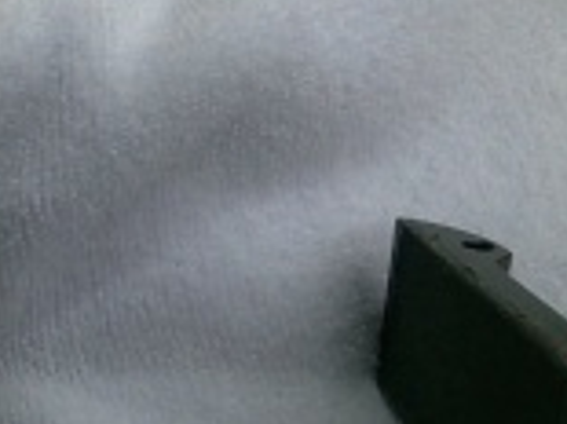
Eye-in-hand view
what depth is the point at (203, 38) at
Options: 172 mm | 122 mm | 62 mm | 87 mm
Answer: 122 mm
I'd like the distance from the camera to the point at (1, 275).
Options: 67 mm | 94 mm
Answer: 94 mm
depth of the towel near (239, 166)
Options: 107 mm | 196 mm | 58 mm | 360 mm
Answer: 107 mm
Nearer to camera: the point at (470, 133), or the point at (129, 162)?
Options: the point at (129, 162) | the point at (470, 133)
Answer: the point at (129, 162)
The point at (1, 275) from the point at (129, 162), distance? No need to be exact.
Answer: 21 mm
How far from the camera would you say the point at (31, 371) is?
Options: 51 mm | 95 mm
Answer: 95 mm
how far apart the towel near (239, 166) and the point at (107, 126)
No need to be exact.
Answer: 18 mm
